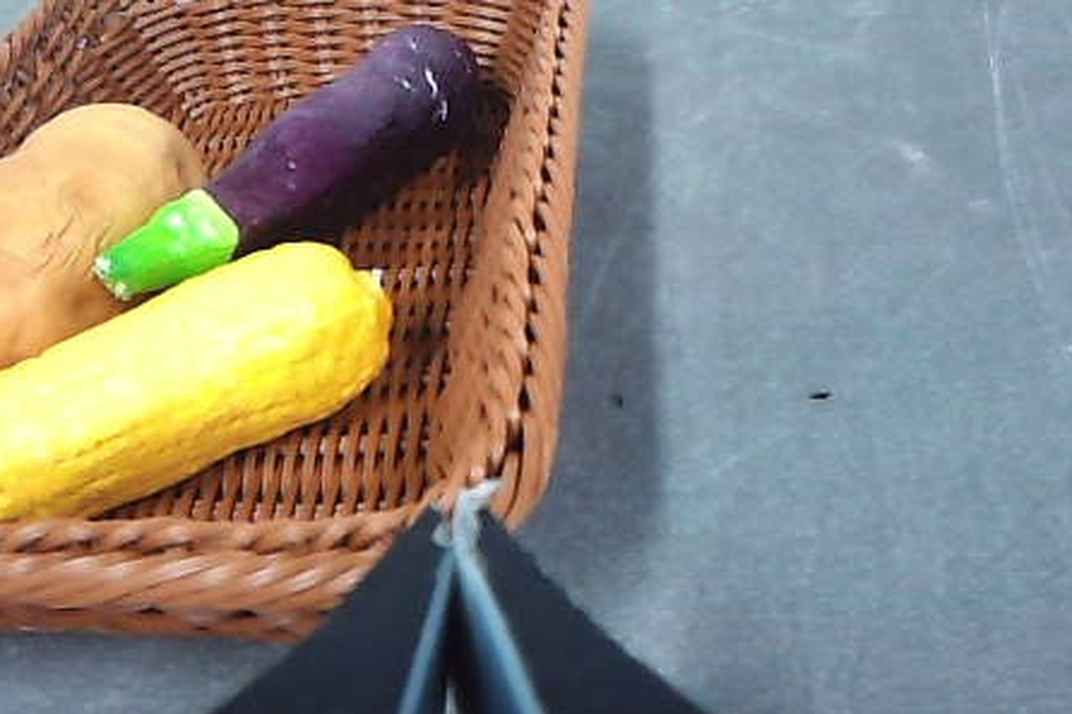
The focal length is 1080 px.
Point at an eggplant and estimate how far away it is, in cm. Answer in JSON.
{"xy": [344, 147], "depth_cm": 30.2}
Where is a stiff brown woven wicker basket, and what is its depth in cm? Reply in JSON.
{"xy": [200, 32], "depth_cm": 41.0}
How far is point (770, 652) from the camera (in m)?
0.231
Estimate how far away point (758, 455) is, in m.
0.271
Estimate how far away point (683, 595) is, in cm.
24.4
